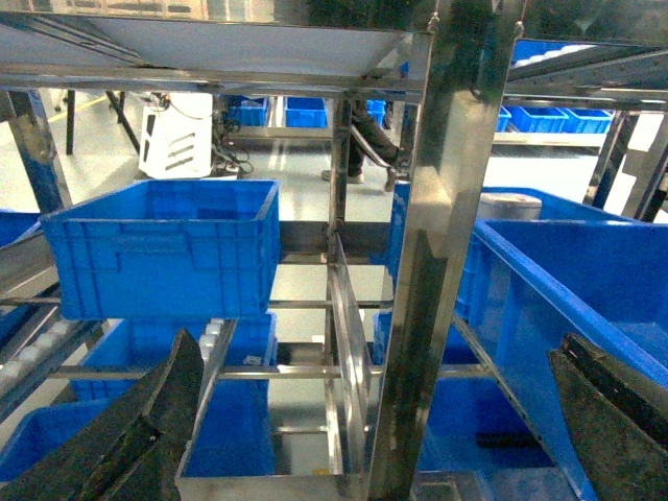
> In this photo, does point (487,68) lie less than 30 cm from the point the shot was taken from? Return a boolean.
True
> What distance is point (474,53) from the camera at? I need it in cm. Reply in plain English.
Around 18.5 cm.
> is point (451,46) nearer to camera compared to point (601,334)
Return a boolean.
True
